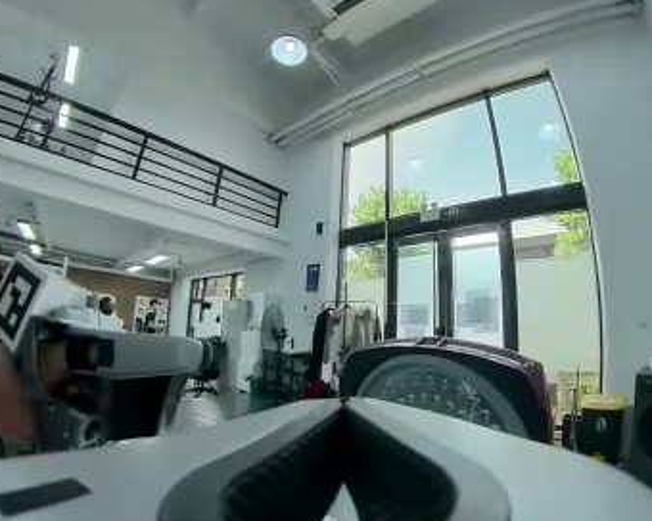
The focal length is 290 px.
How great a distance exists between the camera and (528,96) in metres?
3.06

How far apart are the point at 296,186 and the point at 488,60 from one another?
385.6 cm

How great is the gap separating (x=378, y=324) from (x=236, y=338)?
2708 mm

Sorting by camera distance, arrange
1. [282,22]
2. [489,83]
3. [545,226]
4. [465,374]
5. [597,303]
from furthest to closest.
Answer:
1. [282,22]
2. [489,83]
3. [545,226]
4. [597,303]
5. [465,374]

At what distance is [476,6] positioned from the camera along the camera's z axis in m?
3.14

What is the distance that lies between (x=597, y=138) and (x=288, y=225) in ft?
15.77

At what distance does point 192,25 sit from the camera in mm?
4070

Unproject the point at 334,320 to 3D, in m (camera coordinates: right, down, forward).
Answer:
(0.114, 0.839, 3.957)

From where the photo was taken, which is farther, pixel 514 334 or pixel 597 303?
pixel 514 334

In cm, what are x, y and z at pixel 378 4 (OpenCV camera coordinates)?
(62.0, -334.0, 299.7)

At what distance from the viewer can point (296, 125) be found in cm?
503.5

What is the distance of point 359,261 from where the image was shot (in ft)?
14.77

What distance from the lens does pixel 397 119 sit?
4.36 m

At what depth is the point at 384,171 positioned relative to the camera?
450.7cm

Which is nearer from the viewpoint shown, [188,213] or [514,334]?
[514,334]

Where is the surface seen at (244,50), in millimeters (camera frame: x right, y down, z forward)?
(-1559, -3853, 4603)

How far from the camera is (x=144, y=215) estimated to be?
3.44m

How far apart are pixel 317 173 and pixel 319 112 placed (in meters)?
1.08

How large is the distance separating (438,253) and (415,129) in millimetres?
2137

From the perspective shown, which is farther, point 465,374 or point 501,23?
point 501,23

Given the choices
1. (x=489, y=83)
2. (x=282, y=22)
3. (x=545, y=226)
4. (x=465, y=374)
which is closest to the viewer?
(x=465, y=374)

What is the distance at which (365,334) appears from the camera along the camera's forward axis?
366.1cm

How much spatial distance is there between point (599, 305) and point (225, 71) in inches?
263.42
